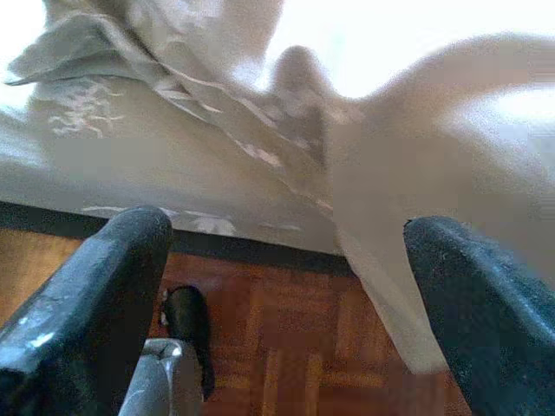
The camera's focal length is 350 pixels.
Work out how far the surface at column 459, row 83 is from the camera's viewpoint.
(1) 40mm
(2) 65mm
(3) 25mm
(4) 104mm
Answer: 4
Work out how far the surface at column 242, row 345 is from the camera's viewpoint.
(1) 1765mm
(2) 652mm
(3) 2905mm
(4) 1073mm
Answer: 2
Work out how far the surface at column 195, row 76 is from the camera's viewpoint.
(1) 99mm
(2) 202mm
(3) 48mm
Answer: 2
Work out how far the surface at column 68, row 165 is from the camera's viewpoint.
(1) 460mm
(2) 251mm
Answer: 2
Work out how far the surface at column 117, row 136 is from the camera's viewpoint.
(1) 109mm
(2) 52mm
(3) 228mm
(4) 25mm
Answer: 3
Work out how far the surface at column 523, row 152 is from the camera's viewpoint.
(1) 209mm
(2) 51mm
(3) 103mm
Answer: 3
